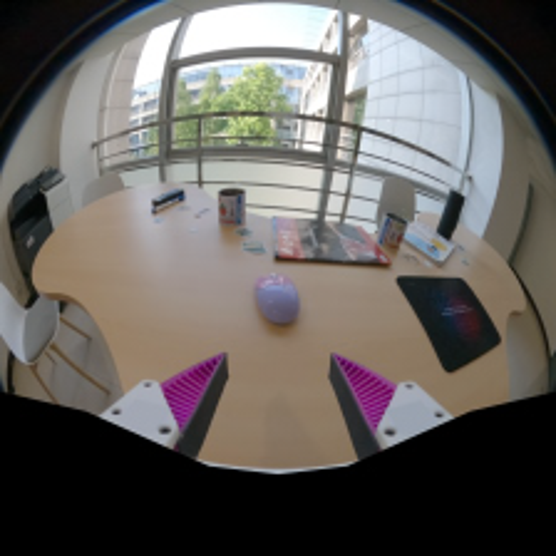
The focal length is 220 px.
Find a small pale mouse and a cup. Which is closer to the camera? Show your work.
Small pale mouse: pixel (276, 294), depth ~ 31.2 cm
Cup: pixel (393, 229), depth ~ 49.8 cm
Depths: 31.2 < 49.8
Answer: small pale mouse
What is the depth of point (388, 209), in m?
1.34
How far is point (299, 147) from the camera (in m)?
1.59
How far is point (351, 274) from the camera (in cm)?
42.9
